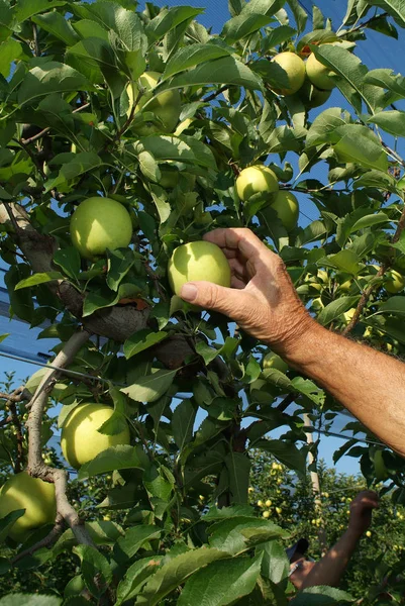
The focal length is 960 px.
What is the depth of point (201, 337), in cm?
121.9
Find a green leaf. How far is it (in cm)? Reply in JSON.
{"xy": [218, 75], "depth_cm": 104.8}
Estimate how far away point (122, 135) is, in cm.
111.6
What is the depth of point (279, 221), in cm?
132.0
